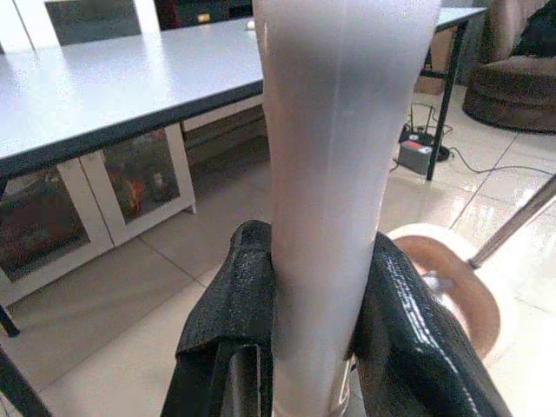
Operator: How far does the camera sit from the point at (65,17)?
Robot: Approximately 0.897 metres
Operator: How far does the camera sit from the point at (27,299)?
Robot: Approximately 1.018 metres
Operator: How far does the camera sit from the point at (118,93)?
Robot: Approximately 0.485 metres
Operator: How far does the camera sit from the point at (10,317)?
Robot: Approximately 0.966 metres
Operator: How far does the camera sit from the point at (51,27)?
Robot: Approximately 0.880 metres
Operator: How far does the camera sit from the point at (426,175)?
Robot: Approximately 1.442 metres
